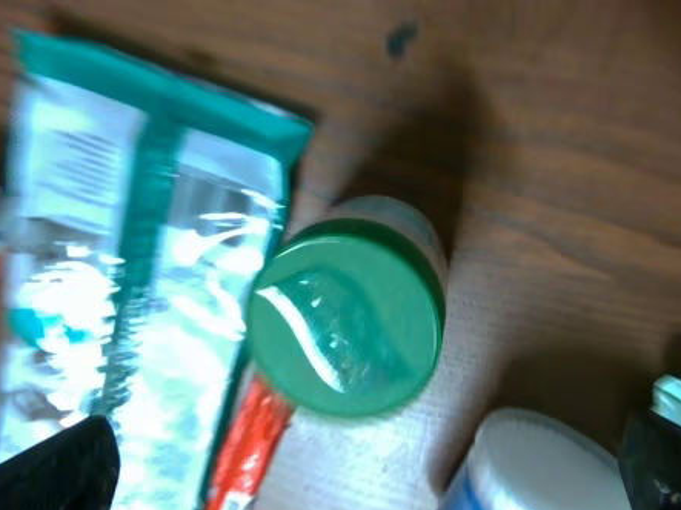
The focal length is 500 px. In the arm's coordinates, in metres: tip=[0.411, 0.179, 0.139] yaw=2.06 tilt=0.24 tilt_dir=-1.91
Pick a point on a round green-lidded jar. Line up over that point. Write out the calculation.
Round green-lidded jar: at (349, 292)
Where the gripper would land: (393, 340)
Error right in the picture ≈ -0.013 m
Error up in the picture ≈ 0.015 m
Picture right, in the arm's axes = (cos(yaw), sin(yaw)) = (cos(2.06), sin(2.06)) = (-0.470, 0.883)
Picture up, in the arm's axes = (-sin(yaw), cos(yaw)) = (-0.883, -0.470)
Move = error right · picture right + error up · picture up = -0.013 · (-0.470, 0.883) + 0.015 · (-0.883, -0.470) = (-0.007, -0.019) m
Target = tip + move = (0.411, 0.179) + (-0.007, -0.019) = (0.404, 0.160) m
Length of the move = √((-0.007)² + (-0.019)²) = 0.02025 m
Lined up already (within 0.02 m)? 0.02025 ≥ 0.02, so no
